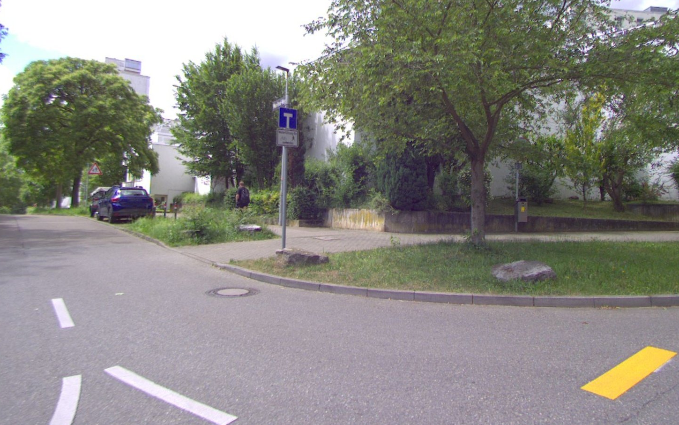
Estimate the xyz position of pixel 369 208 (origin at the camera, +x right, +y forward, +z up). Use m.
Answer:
(1.10, 17.00, 0.16)

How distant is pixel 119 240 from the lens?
13414mm

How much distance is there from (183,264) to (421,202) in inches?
355

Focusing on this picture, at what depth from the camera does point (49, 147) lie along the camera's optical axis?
31825mm

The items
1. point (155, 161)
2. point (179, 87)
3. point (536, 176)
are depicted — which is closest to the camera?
point (536, 176)

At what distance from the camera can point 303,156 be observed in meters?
22.5

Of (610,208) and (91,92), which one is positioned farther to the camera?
(91,92)

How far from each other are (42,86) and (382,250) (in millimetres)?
30267

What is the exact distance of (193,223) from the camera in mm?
13238

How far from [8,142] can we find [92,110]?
5.81 metres

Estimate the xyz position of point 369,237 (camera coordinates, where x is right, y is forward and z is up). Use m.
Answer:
(0.88, 14.10, -0.73)

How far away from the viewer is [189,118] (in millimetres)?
29880

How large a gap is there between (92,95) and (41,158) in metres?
5.54

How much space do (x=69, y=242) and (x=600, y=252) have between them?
13327mm

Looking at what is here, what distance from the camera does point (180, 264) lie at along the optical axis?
9.37 m

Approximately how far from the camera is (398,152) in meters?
13.2

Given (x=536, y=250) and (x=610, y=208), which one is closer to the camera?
(x=536, y=250)

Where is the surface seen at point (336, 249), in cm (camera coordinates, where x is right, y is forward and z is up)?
(-7, 1160, -87)

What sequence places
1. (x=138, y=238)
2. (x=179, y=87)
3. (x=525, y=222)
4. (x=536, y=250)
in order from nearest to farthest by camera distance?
(x=536, y=250) < (x=138, y=238) < (x=525, y=222) < (x=179, y=87)

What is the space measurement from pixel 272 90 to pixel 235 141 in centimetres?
598

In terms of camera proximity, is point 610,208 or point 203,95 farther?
point 203,95

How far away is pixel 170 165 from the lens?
1764 inches

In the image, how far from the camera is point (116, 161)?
112 feet
